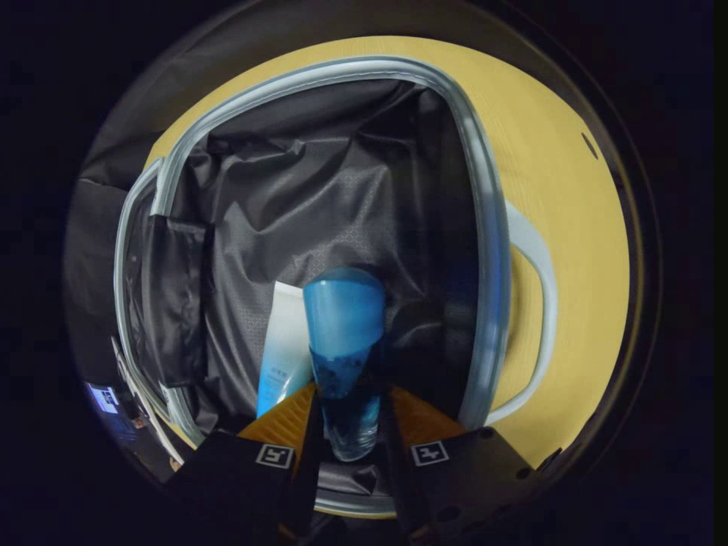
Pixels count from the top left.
Prompt: Point to a blue bottle. Return JSON.
Response: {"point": [343, 329]}

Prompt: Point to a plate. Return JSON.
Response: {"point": null}

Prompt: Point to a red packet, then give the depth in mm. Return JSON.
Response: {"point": null, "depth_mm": null}

